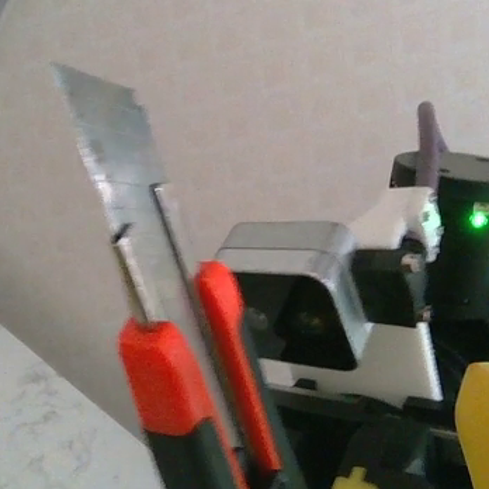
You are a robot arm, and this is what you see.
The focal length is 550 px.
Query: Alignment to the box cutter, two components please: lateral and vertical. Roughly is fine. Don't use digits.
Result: Left by one centimetre, up by one centimetre.
